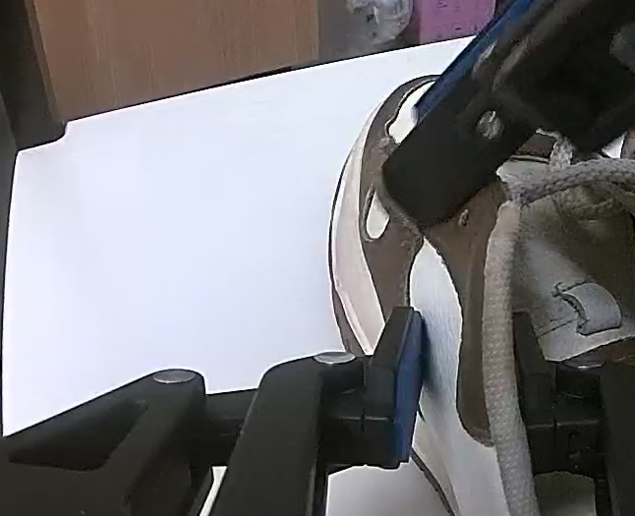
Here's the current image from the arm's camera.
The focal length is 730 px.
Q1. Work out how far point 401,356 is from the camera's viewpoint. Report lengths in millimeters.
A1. 120

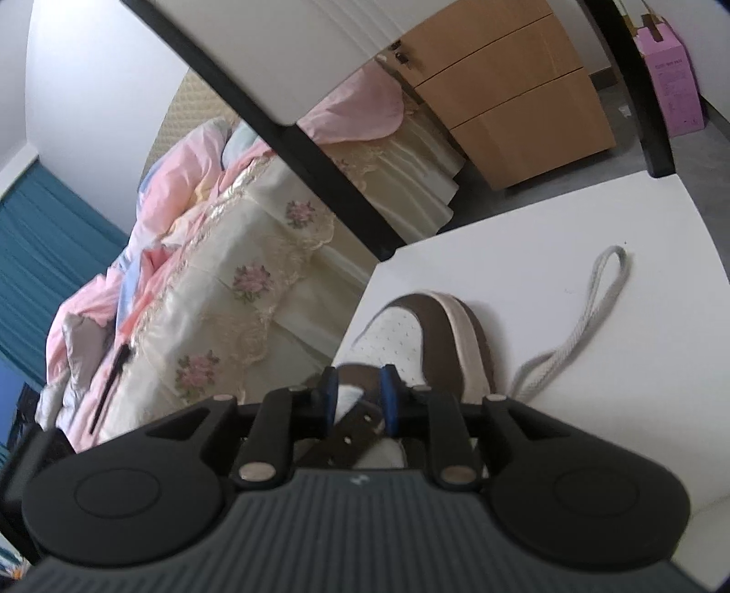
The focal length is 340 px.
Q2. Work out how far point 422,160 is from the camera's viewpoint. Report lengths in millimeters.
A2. 826

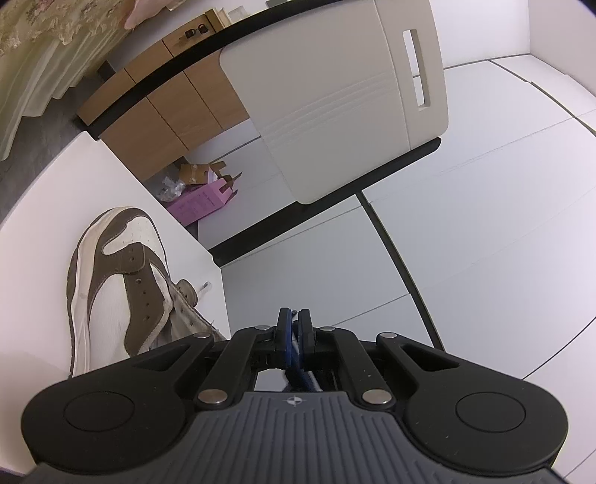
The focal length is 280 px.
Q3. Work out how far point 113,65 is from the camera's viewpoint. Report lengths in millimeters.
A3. 833

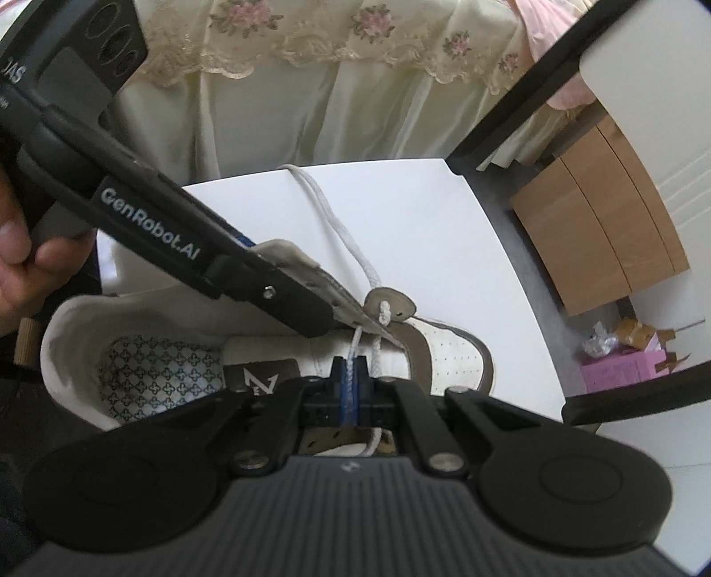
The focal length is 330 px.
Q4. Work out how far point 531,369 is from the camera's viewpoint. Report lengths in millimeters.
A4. 290

